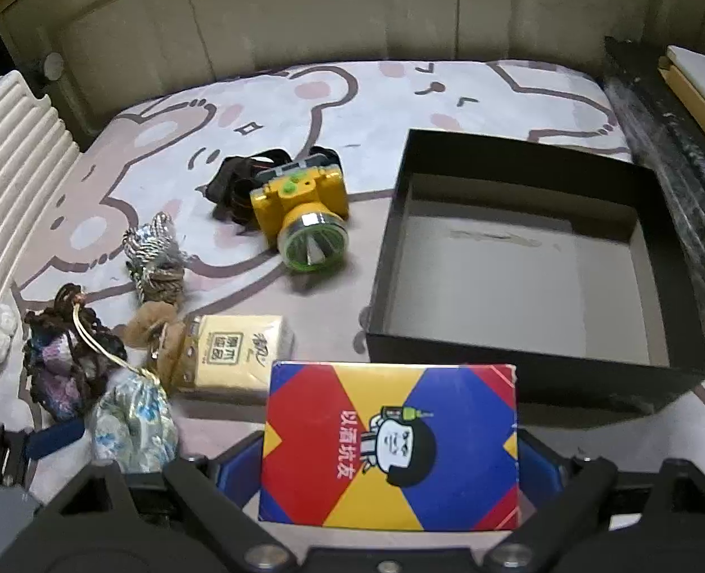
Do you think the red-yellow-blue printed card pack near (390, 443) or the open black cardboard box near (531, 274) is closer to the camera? red-yellow-blue printed card pack
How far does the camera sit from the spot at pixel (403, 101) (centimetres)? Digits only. 44
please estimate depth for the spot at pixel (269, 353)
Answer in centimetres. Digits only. 25
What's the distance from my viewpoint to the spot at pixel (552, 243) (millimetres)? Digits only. 304
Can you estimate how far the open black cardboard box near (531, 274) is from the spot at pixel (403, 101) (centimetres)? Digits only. 26
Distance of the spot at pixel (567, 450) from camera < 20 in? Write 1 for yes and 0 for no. 1
